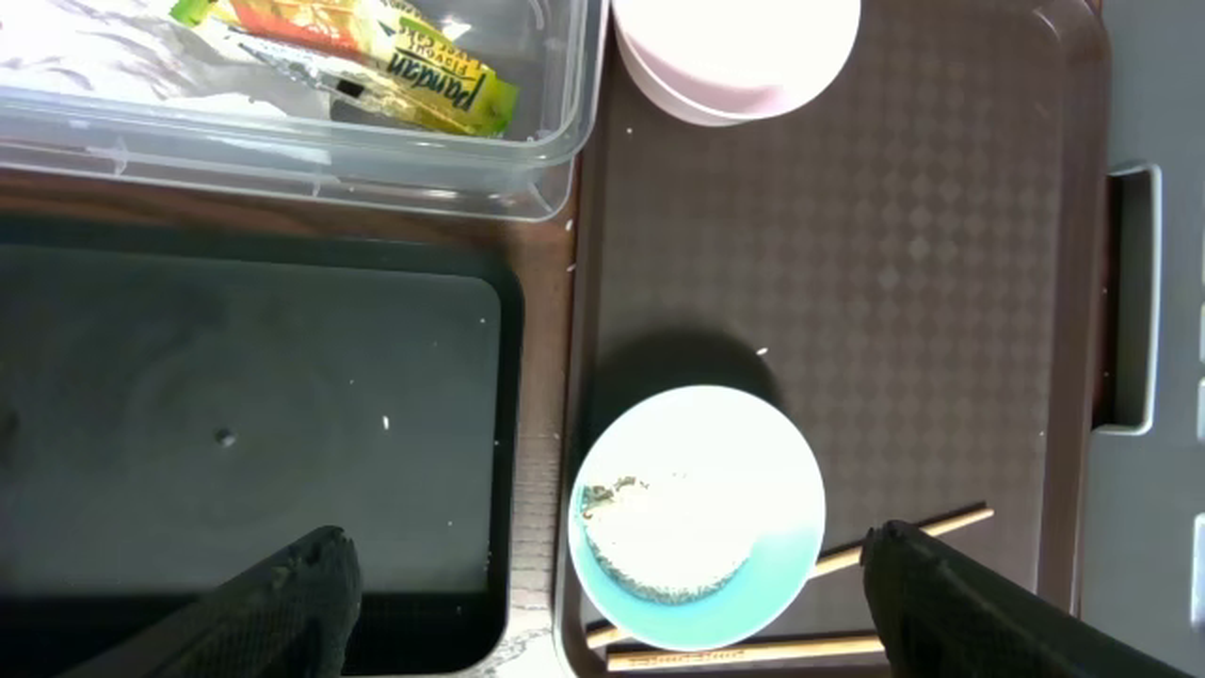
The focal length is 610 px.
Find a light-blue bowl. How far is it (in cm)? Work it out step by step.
Pixel: (708, 420)
Edges: (569, 518), (823, 518)
Apparent size = 823 - 569 = 254 px
True size ≈ 12.0 cm
Distance = focal length * true size / apparent size = 610 * 12.0 / 254 = 28.8 cm
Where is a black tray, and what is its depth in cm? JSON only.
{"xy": [215, 356], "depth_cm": 28.4}
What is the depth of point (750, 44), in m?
0.316
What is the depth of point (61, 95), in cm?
19.5
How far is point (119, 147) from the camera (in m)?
0.261
